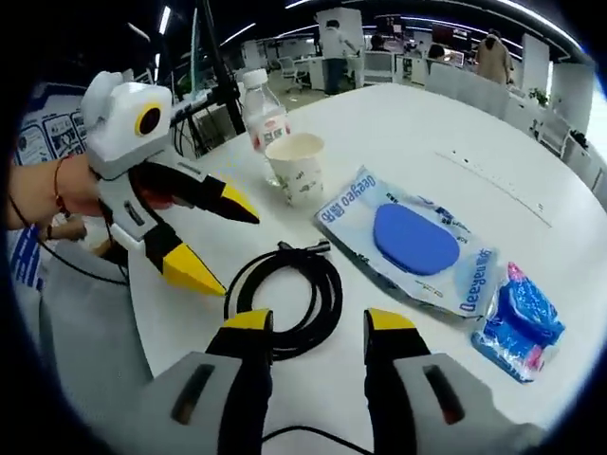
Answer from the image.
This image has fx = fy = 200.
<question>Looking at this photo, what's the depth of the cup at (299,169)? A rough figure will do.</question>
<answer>21 centimeters</answer>
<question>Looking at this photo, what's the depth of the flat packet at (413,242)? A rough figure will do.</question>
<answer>19 centimeters</answer>
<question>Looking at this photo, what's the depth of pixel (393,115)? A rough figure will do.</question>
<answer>46 centimeters</answer>
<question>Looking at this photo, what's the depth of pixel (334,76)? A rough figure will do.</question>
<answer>292 centimeters</answer>
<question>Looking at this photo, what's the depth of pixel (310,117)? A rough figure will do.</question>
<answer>50 centimeters</answer>
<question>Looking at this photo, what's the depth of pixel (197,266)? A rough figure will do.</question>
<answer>11 centimeters</answer>
